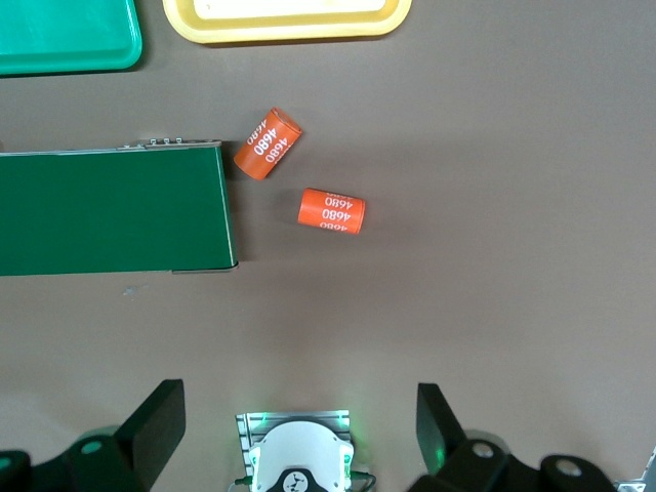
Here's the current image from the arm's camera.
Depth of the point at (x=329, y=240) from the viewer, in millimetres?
559 mm.
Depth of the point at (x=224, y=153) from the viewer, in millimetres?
509 mm.
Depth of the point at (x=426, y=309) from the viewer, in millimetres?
605 mm.
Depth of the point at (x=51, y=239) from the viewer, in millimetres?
477 mm.
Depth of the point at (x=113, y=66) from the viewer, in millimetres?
446 mm.
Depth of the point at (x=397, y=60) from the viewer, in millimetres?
466 mm.
